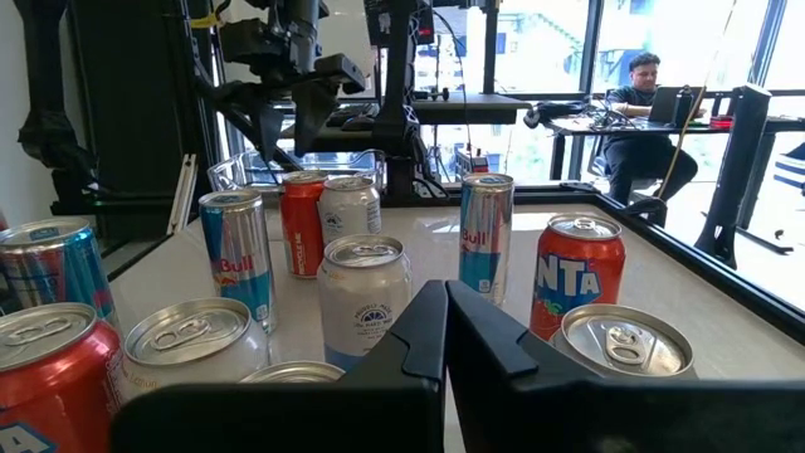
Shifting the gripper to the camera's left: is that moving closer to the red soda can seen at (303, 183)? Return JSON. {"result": "yes"}
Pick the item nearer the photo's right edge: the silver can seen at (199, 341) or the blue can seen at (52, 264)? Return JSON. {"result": "the silver can"}
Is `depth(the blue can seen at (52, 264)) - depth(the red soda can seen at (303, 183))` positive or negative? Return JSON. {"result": "negative"}
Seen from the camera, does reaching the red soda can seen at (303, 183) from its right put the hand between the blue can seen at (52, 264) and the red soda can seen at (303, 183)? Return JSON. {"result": "no"}
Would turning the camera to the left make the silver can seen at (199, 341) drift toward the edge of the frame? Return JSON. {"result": "no"}
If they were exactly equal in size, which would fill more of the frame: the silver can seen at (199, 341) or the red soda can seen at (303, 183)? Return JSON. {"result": "the silver can"}
